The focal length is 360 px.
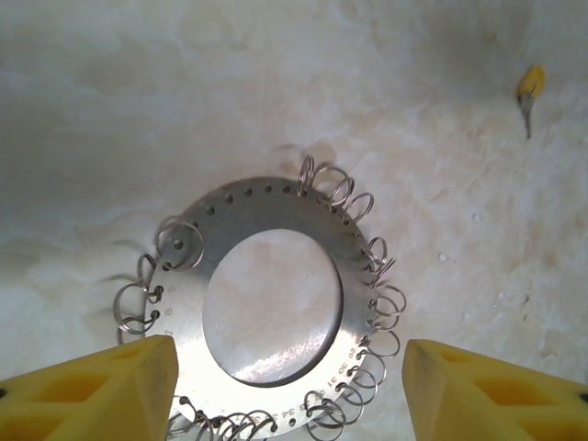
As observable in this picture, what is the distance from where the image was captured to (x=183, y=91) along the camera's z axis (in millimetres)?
177

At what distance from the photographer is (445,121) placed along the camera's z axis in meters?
0.27

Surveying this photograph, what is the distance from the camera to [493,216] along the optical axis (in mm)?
300

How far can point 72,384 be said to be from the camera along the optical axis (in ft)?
0.24

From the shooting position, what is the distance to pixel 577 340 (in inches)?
14.47

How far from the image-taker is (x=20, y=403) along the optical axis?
0.201 ft

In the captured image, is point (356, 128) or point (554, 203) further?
point (554, 203)

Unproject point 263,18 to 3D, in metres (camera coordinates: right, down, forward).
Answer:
(-0.014, -0.114, 0.199)

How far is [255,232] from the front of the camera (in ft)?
0.64

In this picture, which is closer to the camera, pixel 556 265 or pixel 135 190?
pixel 135 190

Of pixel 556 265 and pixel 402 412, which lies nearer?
pixel 402 412

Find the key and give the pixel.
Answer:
(528, 86)

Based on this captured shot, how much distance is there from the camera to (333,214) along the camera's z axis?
0.22 meters

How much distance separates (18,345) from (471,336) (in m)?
0.29

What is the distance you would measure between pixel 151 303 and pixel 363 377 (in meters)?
0.14

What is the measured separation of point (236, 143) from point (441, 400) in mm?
153

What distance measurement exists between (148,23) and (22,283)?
0.422ft

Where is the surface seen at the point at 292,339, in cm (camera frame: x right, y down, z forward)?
(0.3, 6.6, 20.6)
